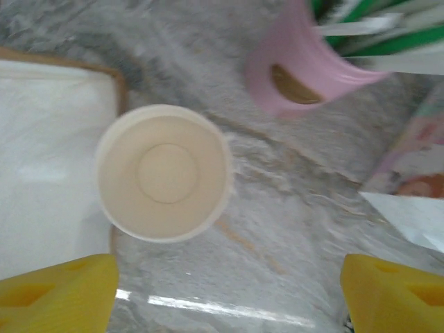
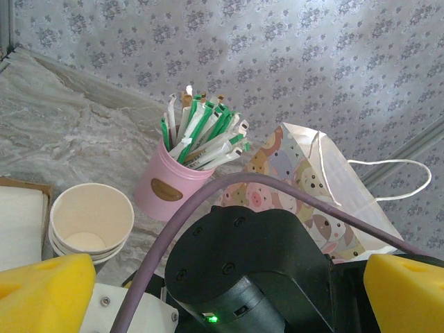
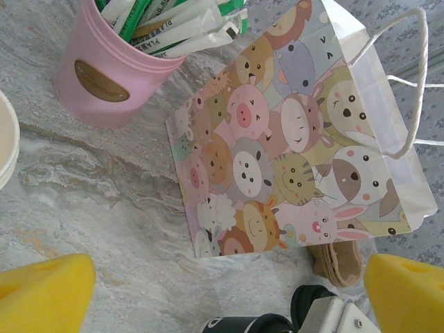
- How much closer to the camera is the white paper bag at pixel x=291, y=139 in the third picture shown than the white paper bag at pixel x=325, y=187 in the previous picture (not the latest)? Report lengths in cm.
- 9.2 cm
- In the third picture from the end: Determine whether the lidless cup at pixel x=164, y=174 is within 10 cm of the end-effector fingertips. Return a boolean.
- false
